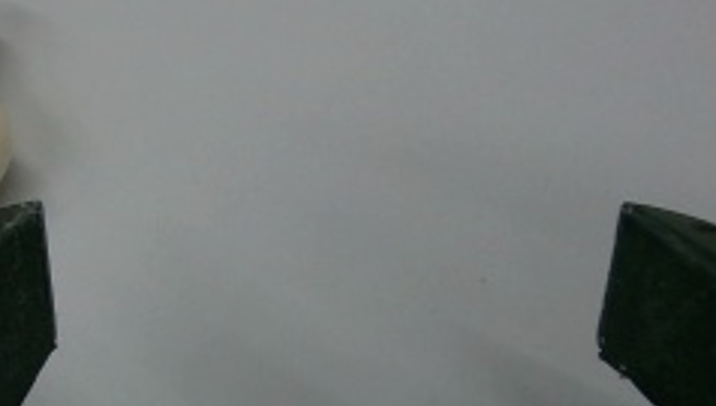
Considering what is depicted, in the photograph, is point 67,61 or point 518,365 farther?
point 67,61

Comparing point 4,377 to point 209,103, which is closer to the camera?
point 4,377

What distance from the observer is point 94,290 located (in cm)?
13.8

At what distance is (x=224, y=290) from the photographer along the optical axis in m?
0.140

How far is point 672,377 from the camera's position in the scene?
8.7 centimetres

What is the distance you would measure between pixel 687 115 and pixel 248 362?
0.126 metres

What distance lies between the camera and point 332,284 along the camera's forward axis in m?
0.142

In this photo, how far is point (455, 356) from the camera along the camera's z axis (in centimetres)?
13.3

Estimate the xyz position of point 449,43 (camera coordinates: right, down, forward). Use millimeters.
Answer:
(26, -46, 193)

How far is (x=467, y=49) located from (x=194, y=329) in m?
0.111

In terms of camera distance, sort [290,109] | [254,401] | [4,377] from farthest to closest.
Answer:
[290,109], [254,401], [4,377]

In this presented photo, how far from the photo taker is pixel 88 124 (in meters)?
0.169

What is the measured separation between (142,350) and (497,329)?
0.072m

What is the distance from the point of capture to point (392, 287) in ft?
0.465

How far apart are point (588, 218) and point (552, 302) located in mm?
25

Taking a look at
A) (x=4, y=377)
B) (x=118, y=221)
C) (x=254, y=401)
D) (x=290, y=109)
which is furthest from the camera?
(x=290, y=109)

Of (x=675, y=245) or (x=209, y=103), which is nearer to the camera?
(x=675, y=245)

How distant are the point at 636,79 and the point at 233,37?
0.112 m

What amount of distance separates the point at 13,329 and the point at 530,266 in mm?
106

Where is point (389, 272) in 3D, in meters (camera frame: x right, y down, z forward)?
(0.006, 0.015, 0.144)

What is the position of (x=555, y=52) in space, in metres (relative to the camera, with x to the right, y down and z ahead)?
(0.054, -0.042, 0.191)

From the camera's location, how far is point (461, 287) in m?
0.142

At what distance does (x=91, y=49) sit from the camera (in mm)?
189
